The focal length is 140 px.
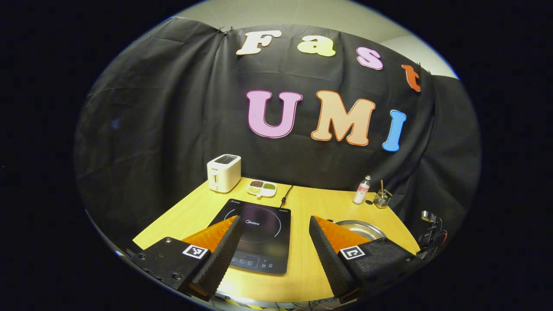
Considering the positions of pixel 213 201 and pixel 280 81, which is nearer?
pixel 213 201

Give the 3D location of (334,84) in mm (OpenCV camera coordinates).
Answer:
(307, -455, 592)

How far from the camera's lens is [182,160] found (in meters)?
0.686

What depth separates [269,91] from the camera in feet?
2.173

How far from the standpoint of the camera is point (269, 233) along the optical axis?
37.9 cm

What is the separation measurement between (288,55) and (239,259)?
3.388ft

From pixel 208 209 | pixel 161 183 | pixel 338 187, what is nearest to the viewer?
pixel 208 209

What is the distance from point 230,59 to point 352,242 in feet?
3.339

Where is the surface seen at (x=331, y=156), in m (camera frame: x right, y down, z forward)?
(0.298, -0.019, 0.724)

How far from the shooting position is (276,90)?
25.81 inches

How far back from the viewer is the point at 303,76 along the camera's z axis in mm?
605

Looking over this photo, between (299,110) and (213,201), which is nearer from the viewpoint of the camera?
(213,201)

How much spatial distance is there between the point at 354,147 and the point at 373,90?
16.51 inches

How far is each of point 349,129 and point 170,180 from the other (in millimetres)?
1073

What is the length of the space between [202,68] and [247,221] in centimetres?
97.4

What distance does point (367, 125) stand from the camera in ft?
2.090

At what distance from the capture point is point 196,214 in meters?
0.441

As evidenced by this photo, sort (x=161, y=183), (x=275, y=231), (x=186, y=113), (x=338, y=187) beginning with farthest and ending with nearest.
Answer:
(x=338, y=187) > (x=186, y=113) > (x=161, y=183) > (x=275, y=231)

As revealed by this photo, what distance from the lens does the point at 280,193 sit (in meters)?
0.702

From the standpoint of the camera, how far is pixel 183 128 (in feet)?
2.121

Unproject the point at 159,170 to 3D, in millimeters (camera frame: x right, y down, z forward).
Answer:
(-638, 72, 544)

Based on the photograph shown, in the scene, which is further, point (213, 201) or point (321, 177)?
point (321, 177)

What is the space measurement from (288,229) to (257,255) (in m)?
0.154
